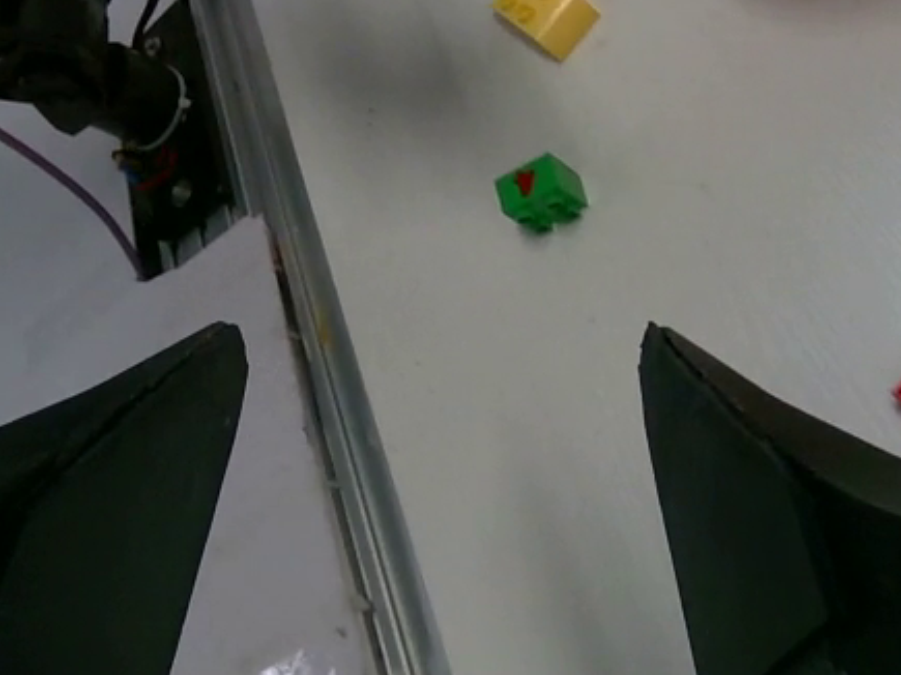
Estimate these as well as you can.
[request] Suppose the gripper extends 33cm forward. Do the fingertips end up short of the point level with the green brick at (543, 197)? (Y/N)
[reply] N
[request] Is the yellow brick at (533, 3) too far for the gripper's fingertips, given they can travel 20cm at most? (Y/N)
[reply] Y
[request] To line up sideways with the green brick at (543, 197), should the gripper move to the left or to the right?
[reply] Right
